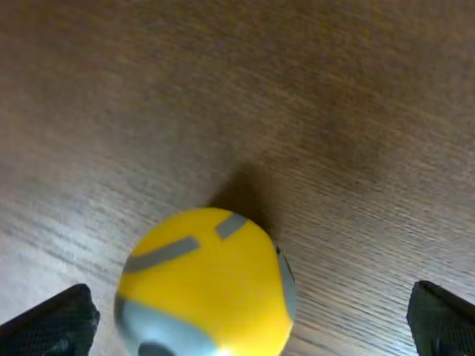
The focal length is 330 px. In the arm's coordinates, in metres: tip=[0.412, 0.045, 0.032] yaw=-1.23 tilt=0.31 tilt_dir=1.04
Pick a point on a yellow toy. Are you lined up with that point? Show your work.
Yellow toy: at (205, 303)
Going straight down, the gripper lands at: (252, 300)
Gap right in the image ≈ -0.010 m
Gap up in the image ≈ 0.004 m
Image right, in the arm's axes = (cos(yaw), sin(yaw)) = (cos(-1.23), sin(-1.23)) = (0.334, -0.942)
Image up, in the arm's axes = (-sin(yaw), cos(yaw)) = (0.942, 0.334)
Move = gap right × image right + gap up × image up = -0.010 × (0.334, -0.942) + 0.004 × (0.942, 0.334) = (0.000, 0.011) m
New position = tip + move = (0.412, 0.045) + (0.000, 0.011) = (0.412, 0.056) m
Distance to move = √(0.000² + 0.011²) = 0.011 m
Lined up (within 0.02 m)? 0.011 < 0.02, so yes
